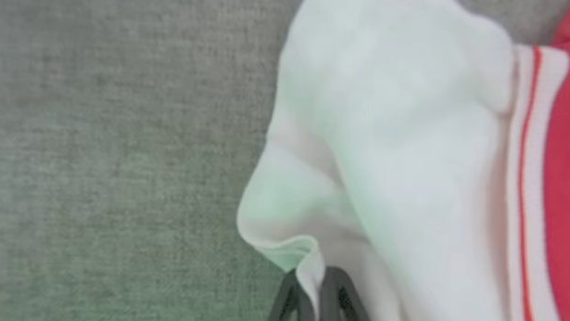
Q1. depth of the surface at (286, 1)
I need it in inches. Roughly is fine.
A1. The depth is 4 inches.

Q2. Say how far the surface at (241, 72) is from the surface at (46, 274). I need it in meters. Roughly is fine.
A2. They're about 0.06 meters apart.

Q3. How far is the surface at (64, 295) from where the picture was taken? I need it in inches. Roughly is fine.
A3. Depth: 4 inches.

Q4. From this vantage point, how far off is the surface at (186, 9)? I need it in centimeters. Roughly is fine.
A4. Roughly 11 centimeters.

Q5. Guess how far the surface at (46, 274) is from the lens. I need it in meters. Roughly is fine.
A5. Around 0.10 meters.

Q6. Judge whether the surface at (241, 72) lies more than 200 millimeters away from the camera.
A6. No.

